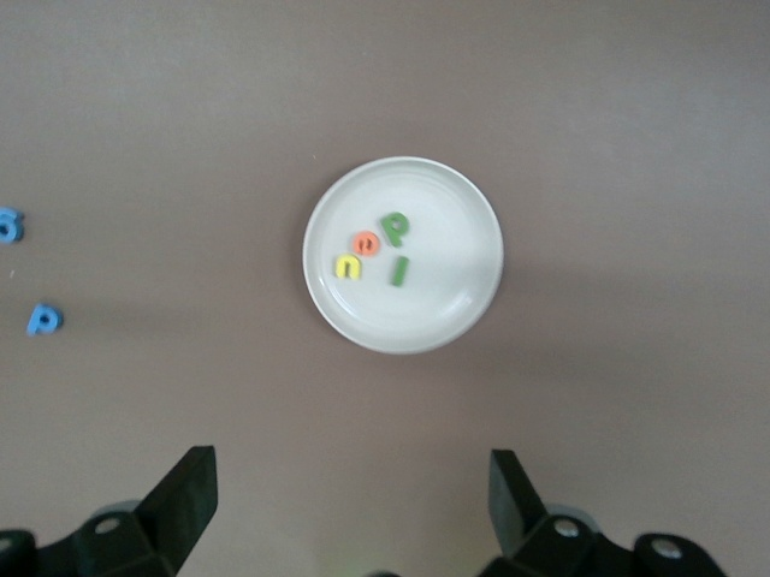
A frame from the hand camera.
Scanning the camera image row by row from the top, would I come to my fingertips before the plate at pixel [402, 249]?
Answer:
No.
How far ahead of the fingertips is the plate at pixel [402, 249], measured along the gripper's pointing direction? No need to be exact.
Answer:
Approximately 33 cm.
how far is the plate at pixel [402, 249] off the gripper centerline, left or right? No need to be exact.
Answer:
3 cm right.
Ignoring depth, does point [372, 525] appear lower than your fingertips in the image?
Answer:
Yes.
